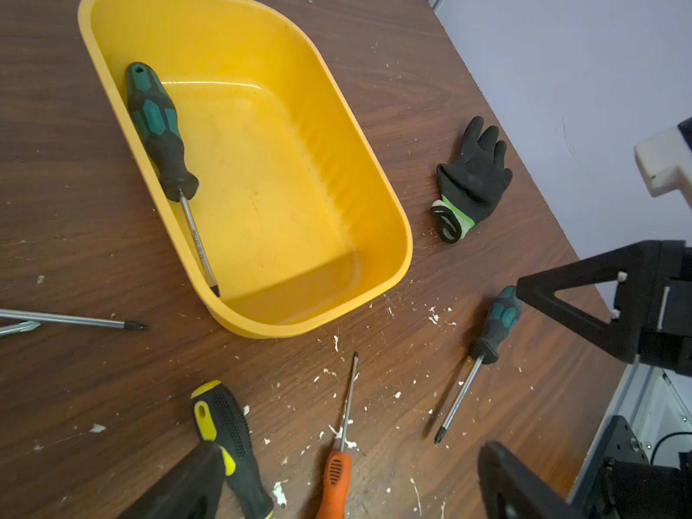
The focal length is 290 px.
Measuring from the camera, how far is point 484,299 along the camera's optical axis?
0.36 meters

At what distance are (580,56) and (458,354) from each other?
20.49 inches

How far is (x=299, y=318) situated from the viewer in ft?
0.77

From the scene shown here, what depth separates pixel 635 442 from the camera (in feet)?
1.24

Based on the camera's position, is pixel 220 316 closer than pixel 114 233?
Yes

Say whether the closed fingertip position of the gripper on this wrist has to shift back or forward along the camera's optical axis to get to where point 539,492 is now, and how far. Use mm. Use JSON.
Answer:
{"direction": "back", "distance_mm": 26}

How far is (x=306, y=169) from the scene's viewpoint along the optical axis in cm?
29.5

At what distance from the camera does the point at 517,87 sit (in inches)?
22.54

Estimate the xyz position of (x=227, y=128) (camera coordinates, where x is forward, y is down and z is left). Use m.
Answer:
(0.269, -0.108, 0.106)

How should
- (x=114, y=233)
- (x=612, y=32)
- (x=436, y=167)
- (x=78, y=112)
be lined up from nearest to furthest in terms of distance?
(x=114, y=233)
(x=78, y=112)
(x=436, y=167)
(x=612, y=32)

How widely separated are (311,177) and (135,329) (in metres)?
0.19

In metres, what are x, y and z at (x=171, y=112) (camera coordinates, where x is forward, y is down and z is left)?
(0.222, -0.100, 0.128)

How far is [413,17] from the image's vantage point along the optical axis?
0.55 meters

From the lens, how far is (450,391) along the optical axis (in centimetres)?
28.0

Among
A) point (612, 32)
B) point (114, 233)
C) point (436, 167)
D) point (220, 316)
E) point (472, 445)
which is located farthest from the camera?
point (612, 32)

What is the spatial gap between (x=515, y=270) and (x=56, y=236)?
480mm

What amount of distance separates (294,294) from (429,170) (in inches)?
10.31

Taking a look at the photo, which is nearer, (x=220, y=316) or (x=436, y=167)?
(x=220, y=316)

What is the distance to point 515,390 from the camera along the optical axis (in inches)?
12.69

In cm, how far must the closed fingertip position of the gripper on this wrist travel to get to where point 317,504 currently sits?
14.5

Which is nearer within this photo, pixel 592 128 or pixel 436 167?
pixel 436 167

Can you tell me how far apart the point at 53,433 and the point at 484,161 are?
0.51 meters

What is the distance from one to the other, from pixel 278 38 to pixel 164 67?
100 millimetres

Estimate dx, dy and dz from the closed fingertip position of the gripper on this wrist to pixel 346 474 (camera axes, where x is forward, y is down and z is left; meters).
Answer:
(0.101, 0.082, 0.000)

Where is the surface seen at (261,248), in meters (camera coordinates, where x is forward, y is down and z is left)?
(0.240, -0.007, 0.070)

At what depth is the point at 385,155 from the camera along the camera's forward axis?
367 millimetres

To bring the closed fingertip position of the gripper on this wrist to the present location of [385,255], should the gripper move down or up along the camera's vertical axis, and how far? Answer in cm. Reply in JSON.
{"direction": "up", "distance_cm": 5.9}
